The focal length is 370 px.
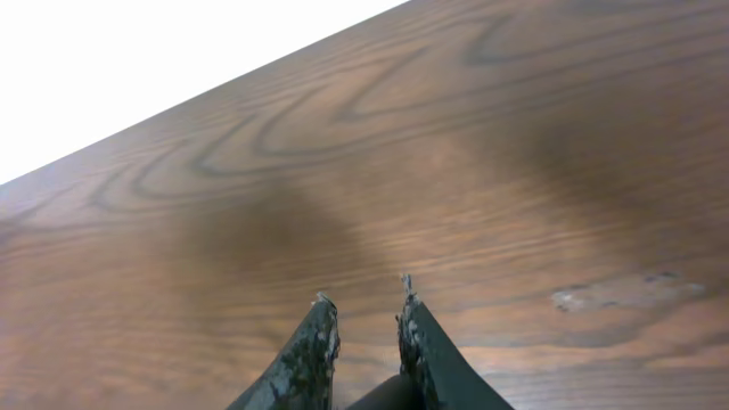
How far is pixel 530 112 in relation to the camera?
0.295m

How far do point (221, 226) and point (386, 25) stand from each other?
10.92 inches

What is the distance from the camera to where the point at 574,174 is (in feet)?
0.879

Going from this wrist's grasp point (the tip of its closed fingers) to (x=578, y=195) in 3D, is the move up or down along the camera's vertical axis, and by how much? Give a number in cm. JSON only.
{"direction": "up", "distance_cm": 4.1}

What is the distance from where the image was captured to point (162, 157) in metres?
0.487

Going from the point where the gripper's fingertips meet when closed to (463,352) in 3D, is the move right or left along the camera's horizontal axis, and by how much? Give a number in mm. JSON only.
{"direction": "right", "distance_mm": 74}

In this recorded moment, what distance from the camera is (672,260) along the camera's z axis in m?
0.230

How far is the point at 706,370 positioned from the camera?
0.211 metres

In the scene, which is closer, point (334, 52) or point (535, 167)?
point (535, 167)

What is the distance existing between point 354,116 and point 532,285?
221mm

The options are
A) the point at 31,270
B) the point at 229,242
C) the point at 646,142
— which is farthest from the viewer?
the point at 31,270

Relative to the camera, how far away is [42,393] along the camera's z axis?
0.462 meters

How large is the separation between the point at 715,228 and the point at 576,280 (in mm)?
84

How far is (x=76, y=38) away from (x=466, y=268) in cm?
44.5

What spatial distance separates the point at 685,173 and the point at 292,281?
1.022 ft

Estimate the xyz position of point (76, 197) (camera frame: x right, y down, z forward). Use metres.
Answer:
(-0.428, -0.009, 0.552)

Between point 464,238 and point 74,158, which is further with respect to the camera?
point 74,158

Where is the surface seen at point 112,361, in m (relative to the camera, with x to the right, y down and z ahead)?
(-0.288, 0.184, 0.424)

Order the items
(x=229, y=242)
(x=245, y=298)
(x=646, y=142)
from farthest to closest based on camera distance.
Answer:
1. (x=229, y=242)
2. (x=245, y=298)
3. (x=646, y=142)

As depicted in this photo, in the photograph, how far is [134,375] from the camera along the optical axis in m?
0.402

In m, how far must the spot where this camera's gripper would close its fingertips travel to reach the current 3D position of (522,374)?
0.205

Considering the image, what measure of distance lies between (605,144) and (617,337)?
0.133 metres

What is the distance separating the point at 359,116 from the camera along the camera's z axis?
1.202 feet

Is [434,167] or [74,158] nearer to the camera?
[434,167]

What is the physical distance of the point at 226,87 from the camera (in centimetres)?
46.9

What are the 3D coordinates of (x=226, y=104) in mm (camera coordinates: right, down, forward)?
(-168, -124, 460)

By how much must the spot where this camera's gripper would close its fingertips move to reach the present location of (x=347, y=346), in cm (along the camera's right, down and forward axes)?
(-1.1, 8.4, 21.2)
